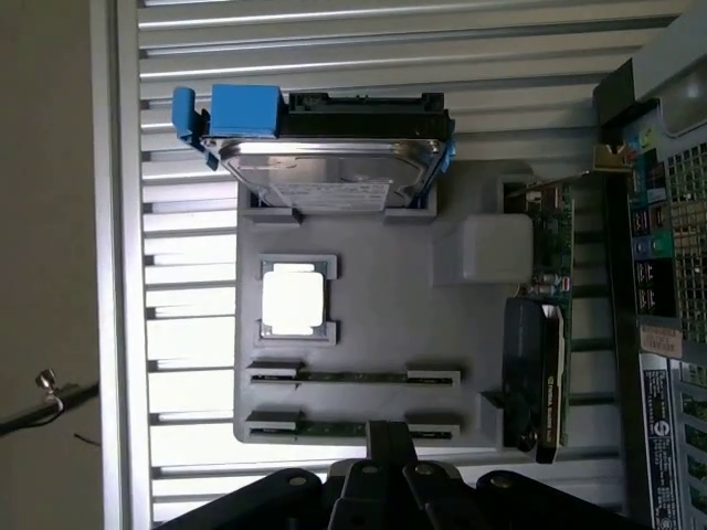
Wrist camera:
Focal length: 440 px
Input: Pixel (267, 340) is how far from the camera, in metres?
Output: Roughly 0.306 m.
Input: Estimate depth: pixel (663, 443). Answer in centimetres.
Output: Roughly 29.7 cm.
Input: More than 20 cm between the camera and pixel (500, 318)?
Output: Yes.
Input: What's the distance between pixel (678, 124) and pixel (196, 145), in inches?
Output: Roughly 10.6 in.
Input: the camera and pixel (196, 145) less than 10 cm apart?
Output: No.
